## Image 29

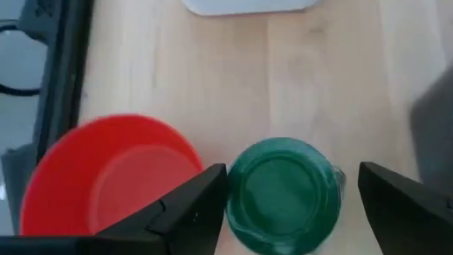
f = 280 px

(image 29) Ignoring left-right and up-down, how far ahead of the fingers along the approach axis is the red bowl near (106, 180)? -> approx. 3.0 inches
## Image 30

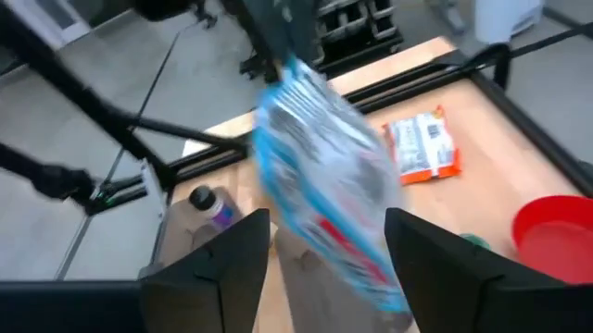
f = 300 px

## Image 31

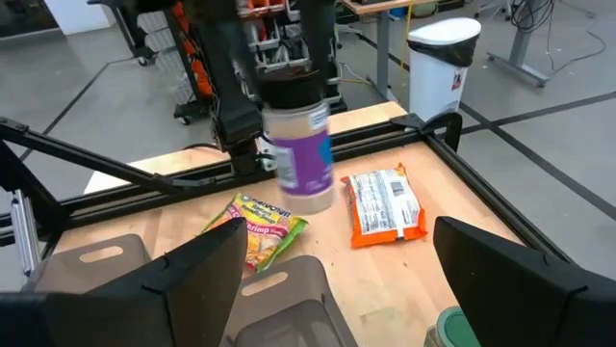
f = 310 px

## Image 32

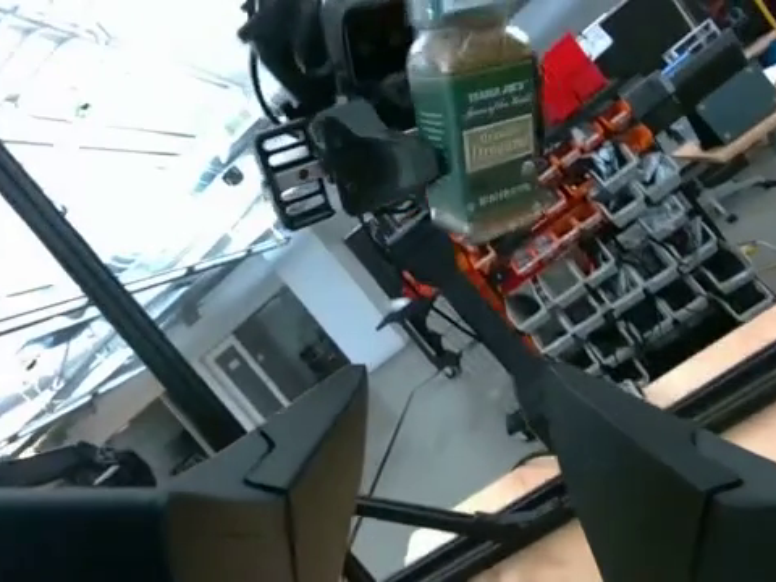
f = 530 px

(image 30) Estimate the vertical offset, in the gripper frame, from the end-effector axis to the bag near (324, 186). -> 0.1 inches up
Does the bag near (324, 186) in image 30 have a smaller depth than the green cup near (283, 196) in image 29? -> no
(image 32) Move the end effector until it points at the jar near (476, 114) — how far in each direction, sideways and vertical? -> 0.8 inches to the right / 2.0 inches up
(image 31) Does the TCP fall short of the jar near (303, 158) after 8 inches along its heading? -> no
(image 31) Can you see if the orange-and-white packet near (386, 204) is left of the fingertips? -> no
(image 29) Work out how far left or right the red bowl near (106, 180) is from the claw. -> 4.9 inches to the left
